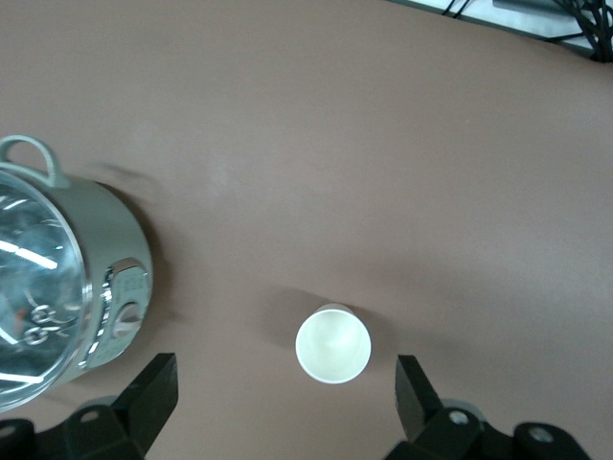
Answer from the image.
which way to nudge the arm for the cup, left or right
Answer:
Confirmed: right.
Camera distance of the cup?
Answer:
I'd say 398 mm.
